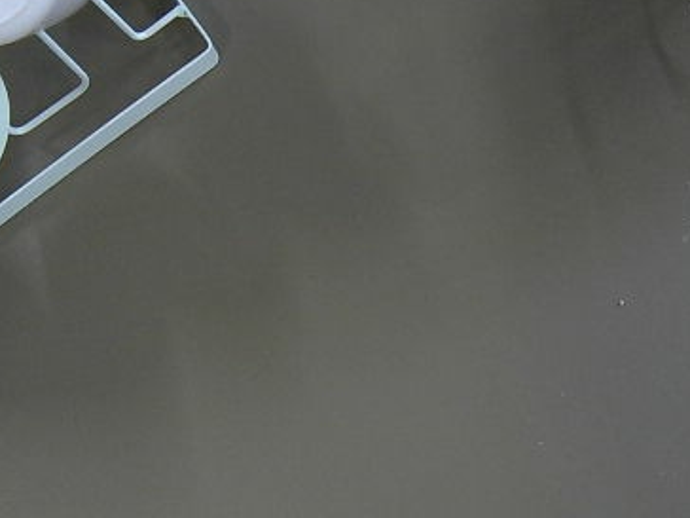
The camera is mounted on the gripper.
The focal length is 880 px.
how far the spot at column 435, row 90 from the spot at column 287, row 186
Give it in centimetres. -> 8.3 cm
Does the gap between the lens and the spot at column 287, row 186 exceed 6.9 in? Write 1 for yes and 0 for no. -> 1
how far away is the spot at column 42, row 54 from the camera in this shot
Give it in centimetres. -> 44.4 cm
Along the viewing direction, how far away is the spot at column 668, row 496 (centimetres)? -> 37.4 cm
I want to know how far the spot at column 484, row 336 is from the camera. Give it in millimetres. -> 397 mm
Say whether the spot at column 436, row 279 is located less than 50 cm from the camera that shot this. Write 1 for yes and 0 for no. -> 1
